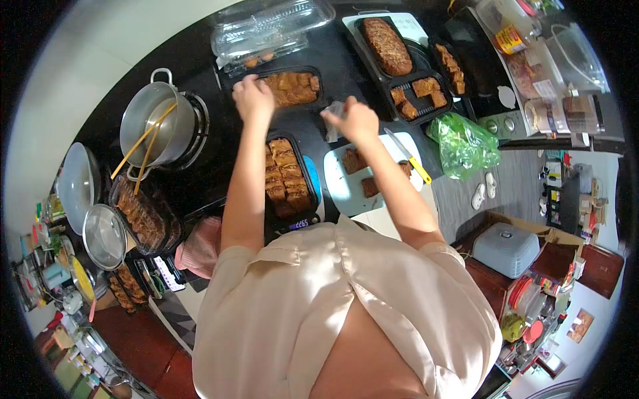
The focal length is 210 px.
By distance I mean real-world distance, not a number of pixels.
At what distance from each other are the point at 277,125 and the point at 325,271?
391 millimetres

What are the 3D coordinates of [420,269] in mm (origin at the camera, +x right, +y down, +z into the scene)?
(124, 80, 220)

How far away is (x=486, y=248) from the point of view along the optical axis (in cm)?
104.9

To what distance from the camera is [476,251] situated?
114.1cm

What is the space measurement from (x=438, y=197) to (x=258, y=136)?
1.51 metres

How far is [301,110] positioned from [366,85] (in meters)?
0.21

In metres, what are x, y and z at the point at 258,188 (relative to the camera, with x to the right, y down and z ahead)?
(-0.111, -0.029, 0.363)

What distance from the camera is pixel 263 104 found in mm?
355

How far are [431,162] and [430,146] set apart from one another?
0.05 metres

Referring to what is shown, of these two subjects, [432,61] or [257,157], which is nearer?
[257,157]

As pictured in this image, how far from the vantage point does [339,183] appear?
539 mm

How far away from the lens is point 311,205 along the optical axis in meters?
0.49

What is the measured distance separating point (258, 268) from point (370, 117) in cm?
35.3

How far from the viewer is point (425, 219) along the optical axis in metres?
0.34

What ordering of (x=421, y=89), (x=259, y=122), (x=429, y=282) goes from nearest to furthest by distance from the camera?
(x=429, y=282) < (x=259, y=122) < (x=421, y=89)

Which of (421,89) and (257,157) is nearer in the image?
(257,157)

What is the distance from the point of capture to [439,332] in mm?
151

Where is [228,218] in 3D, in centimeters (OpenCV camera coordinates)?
(-16.1, 2.6, 34.3)

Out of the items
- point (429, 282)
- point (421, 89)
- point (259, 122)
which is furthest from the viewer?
point (421, 89)

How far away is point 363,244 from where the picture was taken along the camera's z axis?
28.4 centimetres

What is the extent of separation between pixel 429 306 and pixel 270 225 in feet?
1.47

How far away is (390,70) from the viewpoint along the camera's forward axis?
416mm
